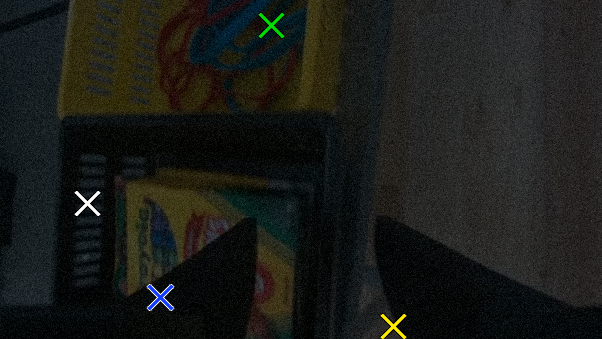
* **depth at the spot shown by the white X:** 19 cm.
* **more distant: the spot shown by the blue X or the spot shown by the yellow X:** The spot shown by the yellow X.
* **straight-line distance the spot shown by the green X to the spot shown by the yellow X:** 26 cm.
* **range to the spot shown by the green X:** 18 cm.
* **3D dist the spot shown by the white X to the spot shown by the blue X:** 17 cm.
